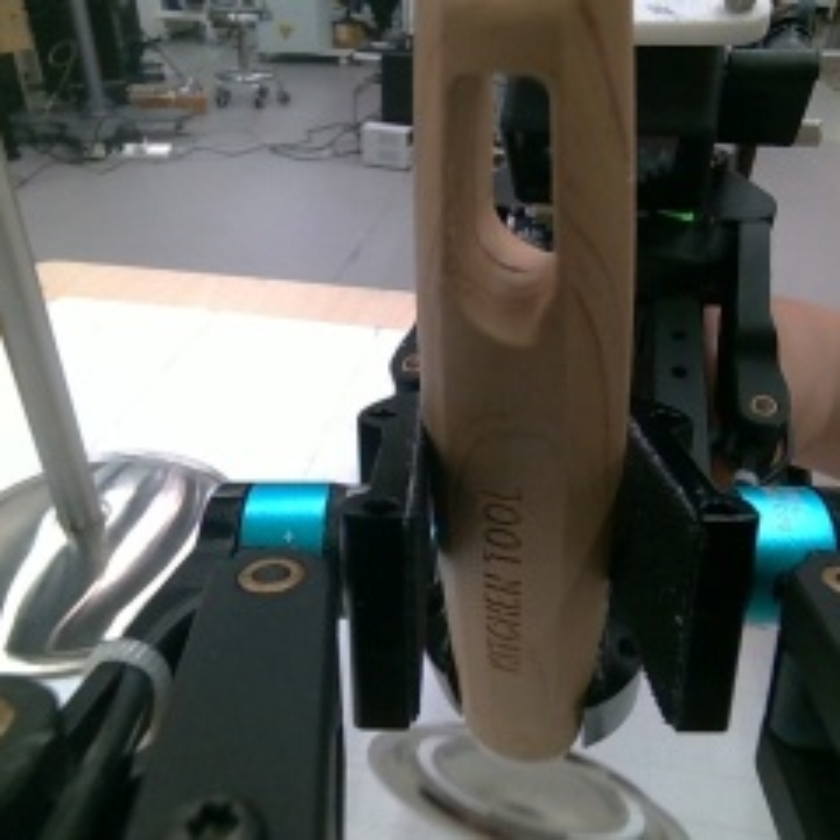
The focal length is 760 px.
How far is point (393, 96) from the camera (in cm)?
294.0
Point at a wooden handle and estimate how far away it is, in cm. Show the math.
Position in the image: (523, 309)
Opposite edges: (425, 379), (628, 379)
Size in pixels = 628 - 425 = 203 px
True size ≈ 2.3 cm
Depth = focal length * true size / size in pixels = 760 * 2.3 / 203 = 8.6 cm
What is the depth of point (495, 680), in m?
0.11
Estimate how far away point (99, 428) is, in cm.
44.1
